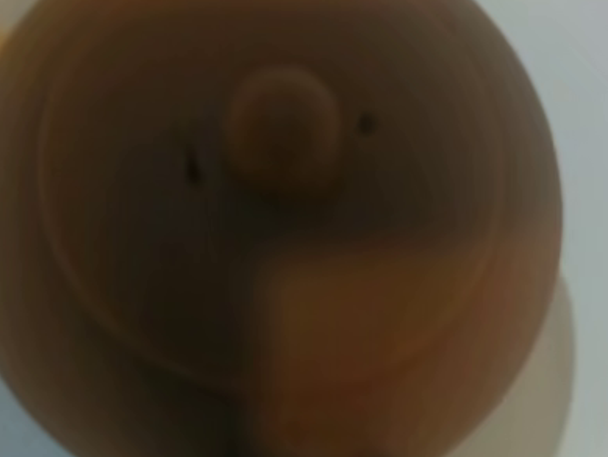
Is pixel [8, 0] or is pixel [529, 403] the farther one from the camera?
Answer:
In terms of distance to the camera, between pixel [8, 0] and pixel [529, 403] the larger belongs to pixel [529, 403].
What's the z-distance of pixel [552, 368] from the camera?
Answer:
The distance between the lens and pixel [552, 368] is 11.3in.
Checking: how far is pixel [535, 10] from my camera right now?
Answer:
The z-distance from the camera to pixel [535, 10] is 12.0in.
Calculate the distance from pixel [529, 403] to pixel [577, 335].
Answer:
Pixel [577, 335] lies at a distance from pixel [529, 403] of about 1.6in.
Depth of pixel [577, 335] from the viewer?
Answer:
Pixel [577, 335] lies at roughly 12.2in from the camera.
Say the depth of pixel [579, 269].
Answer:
The range from the camera to pixel [579, 269] is 12.4in.
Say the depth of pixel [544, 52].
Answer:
By my estimate, pixel [544, 52] is 12.0in from the camera.
